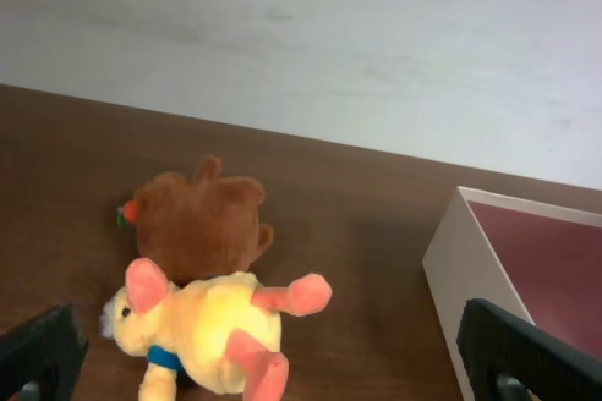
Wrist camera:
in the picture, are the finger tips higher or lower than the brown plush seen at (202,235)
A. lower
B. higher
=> A. lower
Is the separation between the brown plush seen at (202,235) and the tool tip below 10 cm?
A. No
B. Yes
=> A. No
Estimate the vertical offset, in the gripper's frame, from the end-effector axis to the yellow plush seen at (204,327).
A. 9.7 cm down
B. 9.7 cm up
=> A. 9.7 cm down
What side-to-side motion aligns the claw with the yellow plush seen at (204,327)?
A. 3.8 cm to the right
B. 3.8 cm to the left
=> B. 3.8 cm to the left
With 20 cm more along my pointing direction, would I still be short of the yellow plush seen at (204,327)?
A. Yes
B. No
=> B. No
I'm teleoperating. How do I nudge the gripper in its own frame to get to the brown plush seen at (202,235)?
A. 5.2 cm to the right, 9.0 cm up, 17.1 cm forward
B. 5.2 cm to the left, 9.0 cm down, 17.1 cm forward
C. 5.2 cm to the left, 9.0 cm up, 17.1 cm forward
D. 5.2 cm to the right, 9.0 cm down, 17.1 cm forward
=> B. 5.2 cm to the left, 9.0 cm down, 17.1 cm forward
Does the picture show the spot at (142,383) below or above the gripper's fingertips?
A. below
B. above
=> A. below
